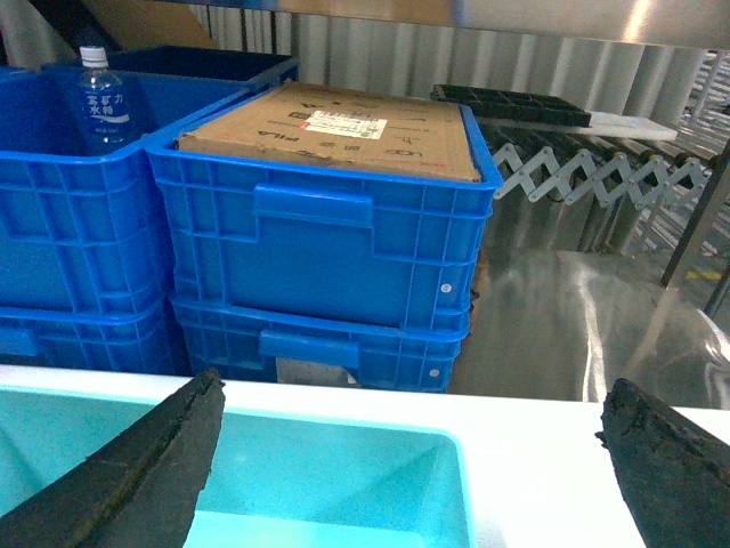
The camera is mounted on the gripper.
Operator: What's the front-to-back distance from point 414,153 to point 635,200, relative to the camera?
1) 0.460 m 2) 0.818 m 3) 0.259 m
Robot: 2
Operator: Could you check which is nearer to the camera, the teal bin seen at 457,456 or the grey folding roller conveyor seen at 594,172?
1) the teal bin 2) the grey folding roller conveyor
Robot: 1
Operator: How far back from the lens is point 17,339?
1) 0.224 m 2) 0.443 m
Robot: 2
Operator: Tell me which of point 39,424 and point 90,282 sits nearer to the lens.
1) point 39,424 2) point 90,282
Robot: 1
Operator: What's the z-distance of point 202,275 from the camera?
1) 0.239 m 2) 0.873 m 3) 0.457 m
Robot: 3
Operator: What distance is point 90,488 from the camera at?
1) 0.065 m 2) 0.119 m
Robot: 1
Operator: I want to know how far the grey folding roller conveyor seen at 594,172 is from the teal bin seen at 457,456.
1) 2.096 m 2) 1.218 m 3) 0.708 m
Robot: 2
